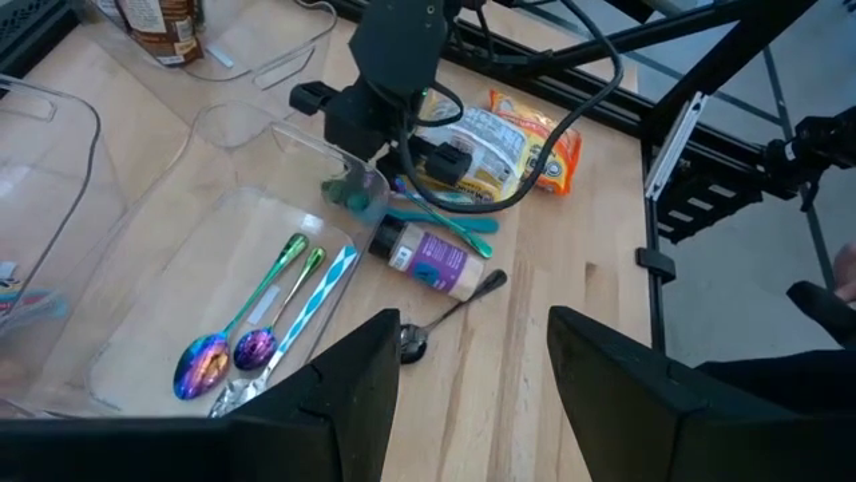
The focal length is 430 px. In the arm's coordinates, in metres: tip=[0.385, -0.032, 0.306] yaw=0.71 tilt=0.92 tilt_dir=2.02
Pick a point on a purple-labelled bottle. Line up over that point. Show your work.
Purple-labelled bottle: at (428, 257)
Going straight down, the gripper lands at: (328, 442)
Error right in the image: about 0.070 m
Error up in the image: about 0.160 m
Image right, in the arm's axes = (cos(yaw), sin(yaw)) = (cos(0.71), sin(0.71)) = (0.758, 0.652)
Image up, in the arm's axes = (-sin(yaw), cos(yaw)) = (-0.652, 0.758)
Move = error right * image right + error up * image up = 0.070 * (0.758, 0.652) + 0.160 * (-0.652, 0.758) = (-0.051, 0.167) m
Goal = tip + move = (0.385, -0.032) + (-0.051, 0.167) = (0.334, 0.135) m
Distance to move = sqrt((-0.051)^2 + 0.167^2) = 0.175 m
Lined up already (within 0.02 m)? 0.175 >= 0.02, so no
